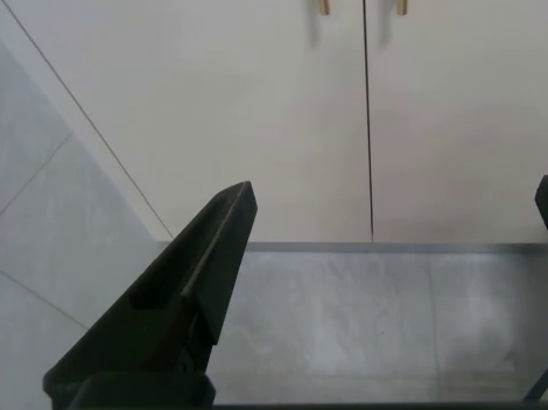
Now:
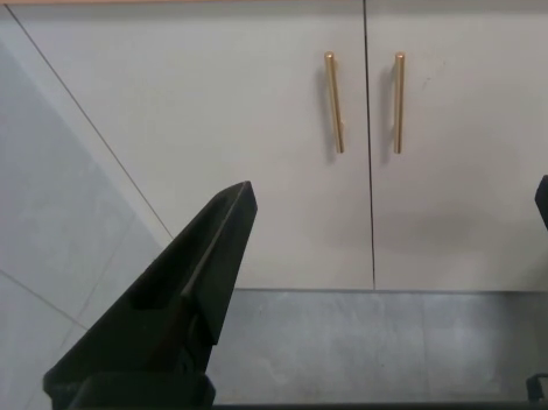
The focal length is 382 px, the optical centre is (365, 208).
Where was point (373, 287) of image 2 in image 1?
[371, 240]
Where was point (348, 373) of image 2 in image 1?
[341, 341]
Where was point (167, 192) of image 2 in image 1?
[105, 97]
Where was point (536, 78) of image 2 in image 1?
out of view
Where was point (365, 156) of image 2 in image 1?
[355, 30]
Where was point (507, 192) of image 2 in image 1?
[539, 89]
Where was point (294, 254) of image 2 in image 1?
[273, 191]
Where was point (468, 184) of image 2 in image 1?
[488, 76]
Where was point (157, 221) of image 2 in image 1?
[101, 144]
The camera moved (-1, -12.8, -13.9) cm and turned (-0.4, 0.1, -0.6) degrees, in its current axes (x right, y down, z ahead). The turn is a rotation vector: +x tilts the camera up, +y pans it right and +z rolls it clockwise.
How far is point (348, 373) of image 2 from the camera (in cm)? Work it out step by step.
Match in image 1: (341, 341)
Lens distortion: small
With the camera's turn undone = (341, 341) rotated by (0.4, -0.1, 0.6) degrees = (339, 338)
Shift in y = 338 - 373 = -35 px
Pixels from centre = 338 - 208 = 130 px
Depth = (focal length × move down - pixels from centre × move ahead) / shift = (382 × (-12.8) - 130 × (-13.9)) / (-35) = (-4889.6 - (-1807)) / (-35) = -3082.6 / (-35) = 88.1 cm
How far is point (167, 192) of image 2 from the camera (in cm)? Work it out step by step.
Match in image 1: (105, 97)
Lens distortion: small
With the camera's turn undone = (105, 97) rotated by (0.4, -0.1, 0.6) degrees = (105, 91)
Shift in y = 91 - 192 = -101 px
Pixels from centre = 91 - 208 = -117 px
Depth = (focal length × move down - pixels from centre × move ahead) / shift = (382 × (-12.8) - (-117) × (-13.9)) / (-101) = (-4889.6 - 1626.3) / (-101) = -6515.9 / (-101) = 64.5 cm
